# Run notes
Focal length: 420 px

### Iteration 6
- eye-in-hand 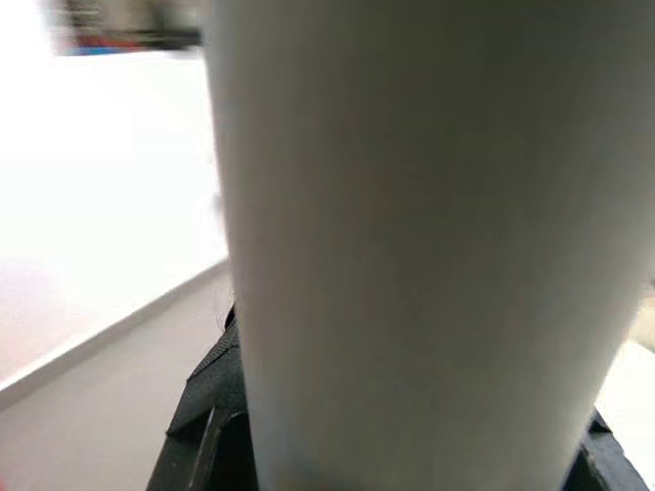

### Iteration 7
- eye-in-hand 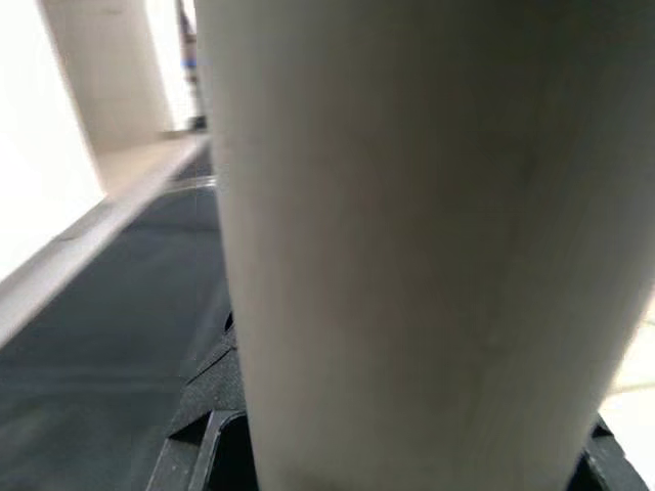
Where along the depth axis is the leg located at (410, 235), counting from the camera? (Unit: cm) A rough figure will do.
4
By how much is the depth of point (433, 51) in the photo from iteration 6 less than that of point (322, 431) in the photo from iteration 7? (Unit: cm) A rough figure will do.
2
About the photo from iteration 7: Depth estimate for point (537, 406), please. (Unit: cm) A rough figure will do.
5
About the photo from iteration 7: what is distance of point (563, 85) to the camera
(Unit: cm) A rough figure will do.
4
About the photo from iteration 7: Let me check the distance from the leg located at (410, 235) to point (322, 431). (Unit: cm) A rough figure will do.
3
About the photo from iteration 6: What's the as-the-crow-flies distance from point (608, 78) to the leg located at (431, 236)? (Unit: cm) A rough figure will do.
2
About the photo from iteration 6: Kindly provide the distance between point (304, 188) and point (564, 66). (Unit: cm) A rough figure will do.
3
